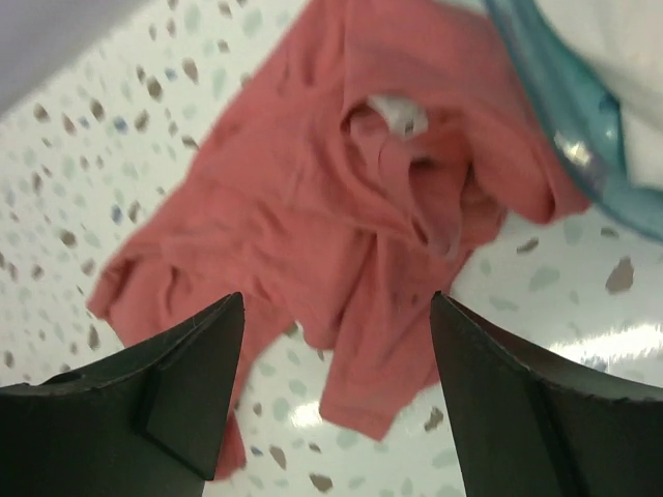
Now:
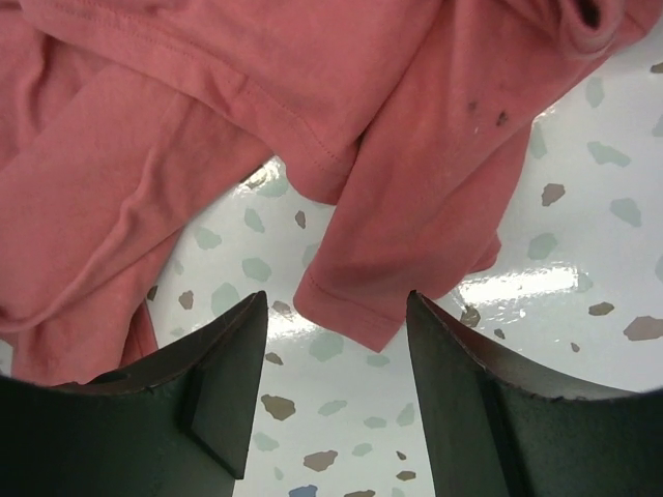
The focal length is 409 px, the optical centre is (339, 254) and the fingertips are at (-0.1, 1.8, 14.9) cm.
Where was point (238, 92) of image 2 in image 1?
[273, 289]
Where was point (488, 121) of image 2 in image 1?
[406, 301]
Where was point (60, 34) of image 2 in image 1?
[180, 265]
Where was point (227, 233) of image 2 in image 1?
[278, 366]
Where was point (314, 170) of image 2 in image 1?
[318, 331]
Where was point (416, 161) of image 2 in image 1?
[374, 326]
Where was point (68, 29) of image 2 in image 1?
[184, 263]
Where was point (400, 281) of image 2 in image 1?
[381, 393]
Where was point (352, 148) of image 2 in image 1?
[338, 321]
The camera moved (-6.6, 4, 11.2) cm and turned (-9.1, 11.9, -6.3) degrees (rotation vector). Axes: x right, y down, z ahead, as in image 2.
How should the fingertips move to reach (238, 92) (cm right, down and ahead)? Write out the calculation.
Same point in image 1: (273, 289)
Lens distortion: small
Corrected for the turn = (273, 289) rotated by (9.1, -11.9, 6.3) degrees = (181, 211)
Disparity in y = 211 - 92 = 119 px
Pixels from centre = 211 - 254 = -43 px
Depth = (focal length * move down - pixels from centre * move ahead) / disparity = (409 * 4 - (-43) * 11.2) / 119 = (1636 - (-481.6)) / 119 = 2117.6 / 119 = 17.8 cm
Right of the camera = (x - centre x) * depth / focal length = (238 - 339) * 17.8 / 409 = -4.4 cm
Down from the camera = (y - centre y) * depth / focal length = (92 - 254) * 17.8 / 409 = -7.1 cm
Offset = (right, down, depth) - fingertips = (-4.4, -7.1, 17.8) - (-0.1, 1.8, 14.9) = (-4.3, -8.9, 2.9) cm
Is that point where the fingertips would close? no
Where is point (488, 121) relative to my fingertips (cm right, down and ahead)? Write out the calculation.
Same point in image 1: (406, 301)
Lens distortion: small
Corrected for the turn = (406, 301) rotated by (9.1, -11.9, 6.3) degrees = (318, 238)
Disparity in x = 318 - 488 = -170 px
Pixels from centre = 318 - 339 = -21 px
Depth = (focal length * move right - pixels from centre * move ahead) / disparity = (409 * (-6.6) - (-21) * 11.2) / (-170) = (-2699.4 - (-235.2)) / (-170) = -2464.2 / (-170) = 14.5 cm
Right of the camera = (x - centre x) * depth / focal length = (488 - 339) * 14.5 / 409 = 5.3 cm
Down from the camera = (y - centre y) * depth / focal length = (121 - 254) * 14.5 / 409 = -4.7 cm
Offset = (right, down, depth) - fingertips = (5.3, -4.7, 14.5) - (-0.1, 1.8, 14.9) = (5.4, -6.5, -0.4) cm
Is that point where the fingertips would close? no
